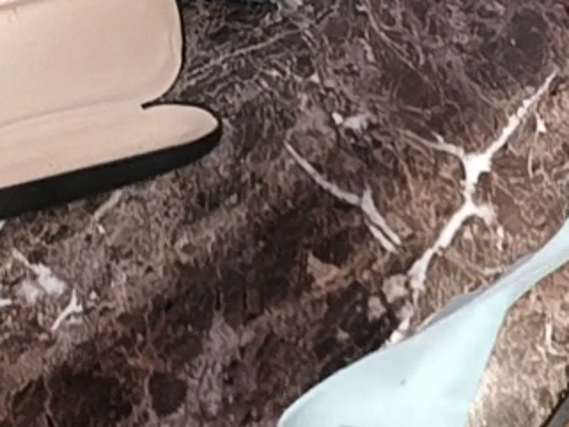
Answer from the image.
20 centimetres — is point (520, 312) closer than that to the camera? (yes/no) No
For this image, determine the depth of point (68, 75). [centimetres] Roughly 25.7 centimetres.
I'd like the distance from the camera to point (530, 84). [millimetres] Looks like 335 millimetres.
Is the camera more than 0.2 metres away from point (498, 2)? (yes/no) Yes
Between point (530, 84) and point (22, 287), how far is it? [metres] It's about 0.294 metres.
